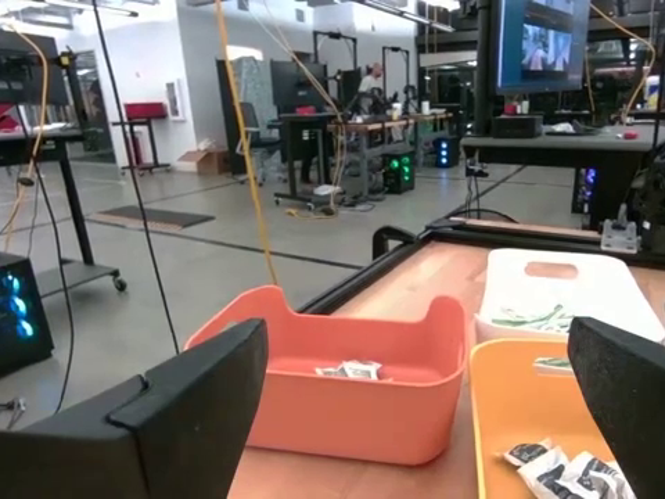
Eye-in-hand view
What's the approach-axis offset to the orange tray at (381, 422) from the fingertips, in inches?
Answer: 5.6in ahead.
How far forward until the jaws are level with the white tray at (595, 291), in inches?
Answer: 12.3in or so.
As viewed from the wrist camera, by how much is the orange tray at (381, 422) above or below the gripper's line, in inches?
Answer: Moving 5.9in down aligns it.
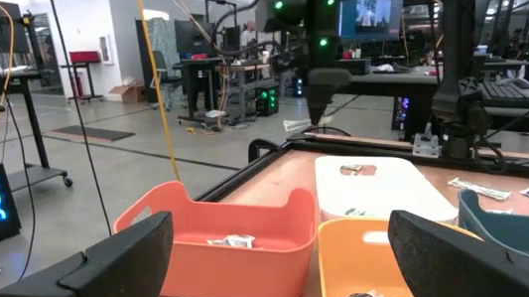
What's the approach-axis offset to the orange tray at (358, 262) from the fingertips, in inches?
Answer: 6.6in ahead.
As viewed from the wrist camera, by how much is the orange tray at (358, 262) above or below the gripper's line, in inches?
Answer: Moving 5.6in down aligns it.
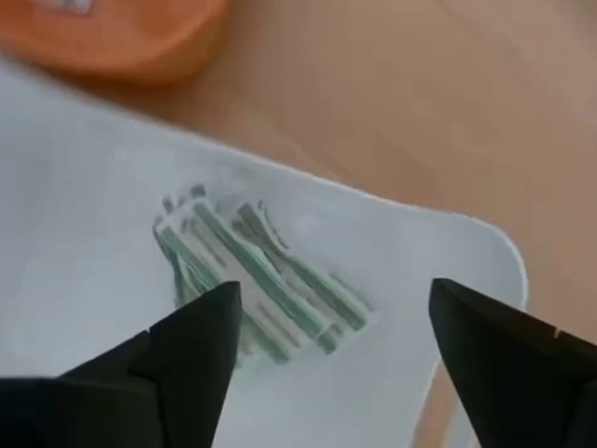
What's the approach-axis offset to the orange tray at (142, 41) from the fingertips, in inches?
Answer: 1.5in ahead.
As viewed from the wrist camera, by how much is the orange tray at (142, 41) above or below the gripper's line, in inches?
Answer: Moving 2.6in up aligns it.
